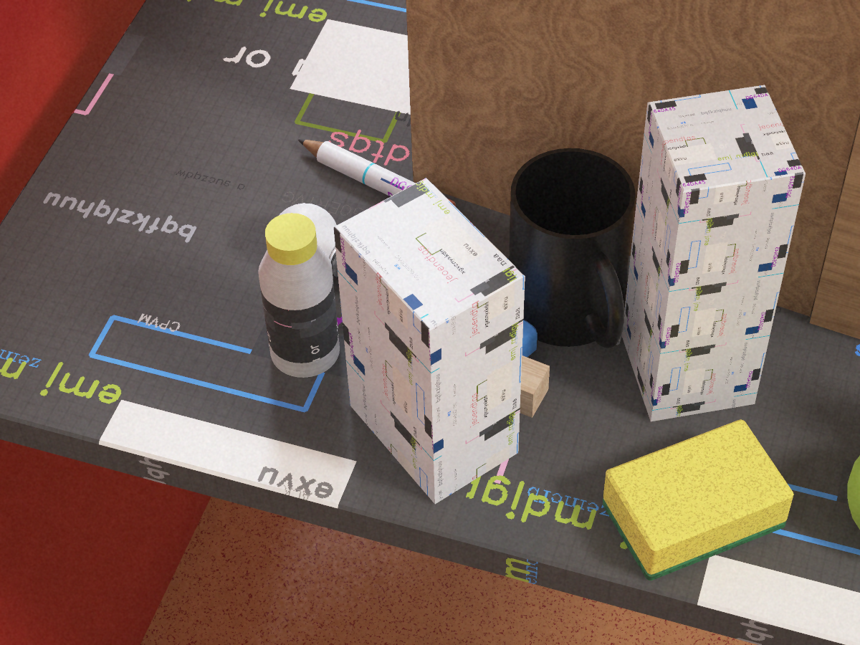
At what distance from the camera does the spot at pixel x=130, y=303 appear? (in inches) 44 inches.
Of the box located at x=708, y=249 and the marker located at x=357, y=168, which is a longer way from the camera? The marker.
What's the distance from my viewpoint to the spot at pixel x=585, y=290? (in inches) 41 inches.
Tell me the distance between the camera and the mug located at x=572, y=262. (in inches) 40 inches.
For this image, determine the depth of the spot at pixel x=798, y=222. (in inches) 41 inches.
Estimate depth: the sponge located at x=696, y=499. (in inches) 38 inches.
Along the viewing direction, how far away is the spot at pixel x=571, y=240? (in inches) 40 inches.
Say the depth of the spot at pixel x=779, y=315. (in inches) 43 inches.
